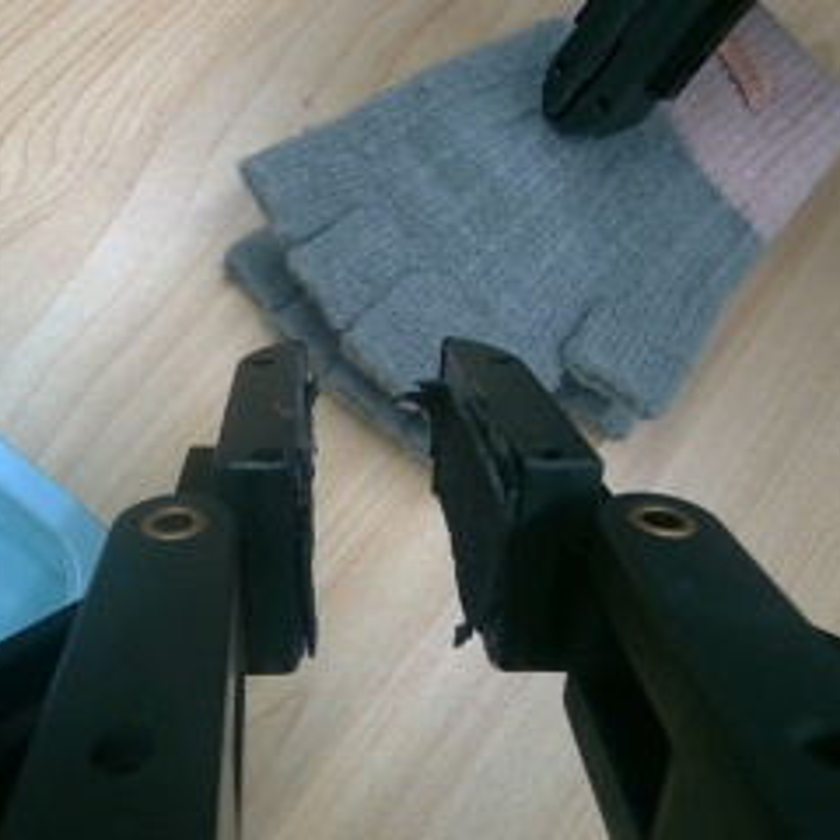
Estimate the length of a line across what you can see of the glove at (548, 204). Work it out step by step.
Physical span ~ 10.6 cm
Opposite edges: (471, 50), (653, 413)
Span in pixels = sqrt((653 - 471)**2 + (413 - 50)**2) = 406 px
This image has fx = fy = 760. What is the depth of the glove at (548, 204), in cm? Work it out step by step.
Depth = focal length * physical span / span in pixels = 760 * 10.6 / 406 = 19.8 cm
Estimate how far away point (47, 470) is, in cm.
18.6
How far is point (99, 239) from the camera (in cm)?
20.8
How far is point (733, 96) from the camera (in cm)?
20.9
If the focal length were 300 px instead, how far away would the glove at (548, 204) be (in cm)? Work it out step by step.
Depth = focal length * physical span / span in pixels = 300 * 10.6 / 406 = 7.8 cm
